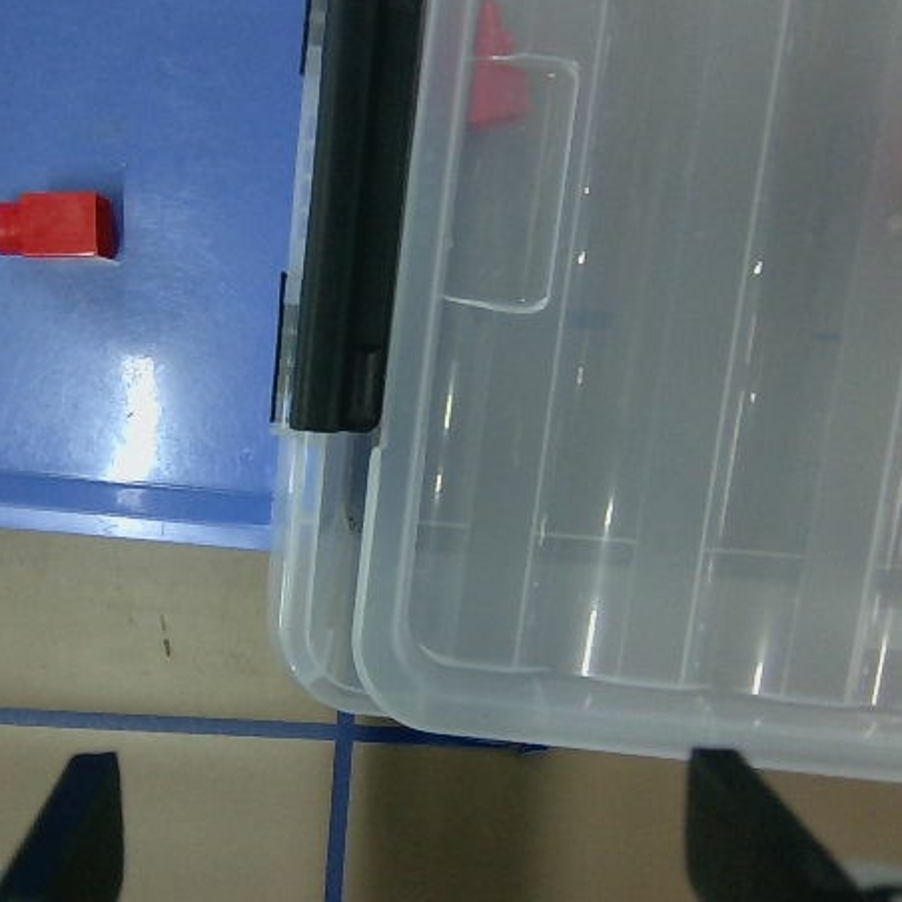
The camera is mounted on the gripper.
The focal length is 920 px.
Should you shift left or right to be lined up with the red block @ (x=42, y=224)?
left
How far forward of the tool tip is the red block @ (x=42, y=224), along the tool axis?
0.310 meters
